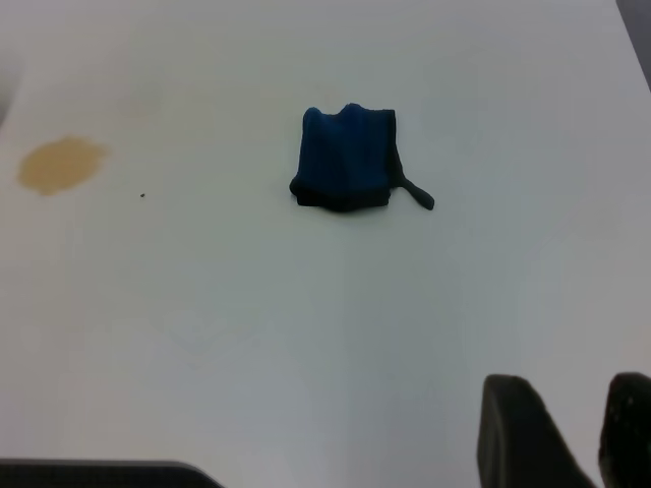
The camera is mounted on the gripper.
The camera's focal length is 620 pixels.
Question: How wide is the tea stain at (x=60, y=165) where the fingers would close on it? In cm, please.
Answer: My estimate is 8.6 centimetres.

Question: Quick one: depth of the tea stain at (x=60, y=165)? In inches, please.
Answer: Depth: 23.9 inches.

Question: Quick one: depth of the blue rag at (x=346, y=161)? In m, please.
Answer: That's 0.591 metres.

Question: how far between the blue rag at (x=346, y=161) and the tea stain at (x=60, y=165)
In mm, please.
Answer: Around 279 millimetres.

